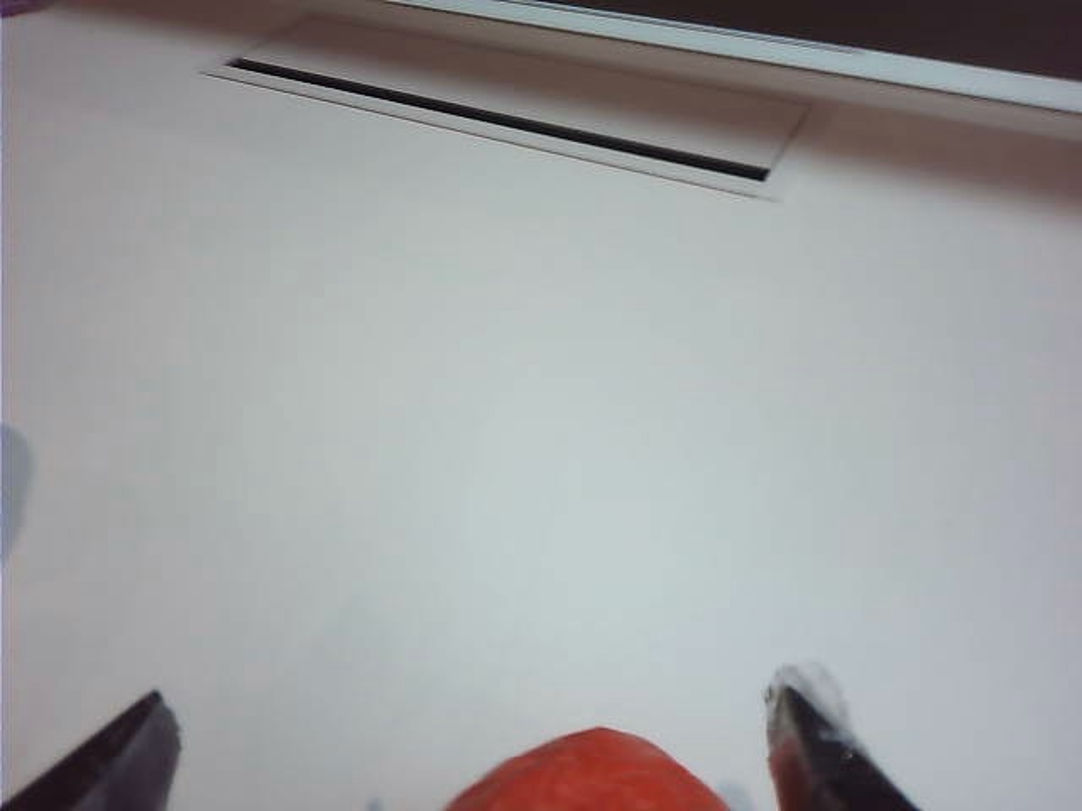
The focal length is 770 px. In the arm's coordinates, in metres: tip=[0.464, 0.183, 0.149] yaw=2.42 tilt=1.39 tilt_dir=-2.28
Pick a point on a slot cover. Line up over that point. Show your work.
Slot cover: pixel (508, 120)
Going straight down, the gripper lands: below the image
Error right in the image ≈ -0.031 m
Error up in the image ≈ 0.428 m
Image right, in the arm's axes = (cos(yaw), sin(yaw)) = (cos(2.42), sin(2.42)) = (-0.751, 0.661)
Image up, in the arm's axes = (-sin(yaw), cos(yaw)) = (-0.661, -0.751)
Move = error right × image right + error up × image up = -0.031 × (-0.751, 0.661) + 0.428 × (-0.661, -0.751) = (-0.260, -0.342) m
Target = tip + move = (0.464, 0.183) + (-0.260, -0.342) = (0.204, -0.159) m
Distance to move = √((-0.260)² + (-0.342)²) = 0.430 m
Lined up to begin with (within 0.02 m)? 0.430 ≥ 0.02, so no
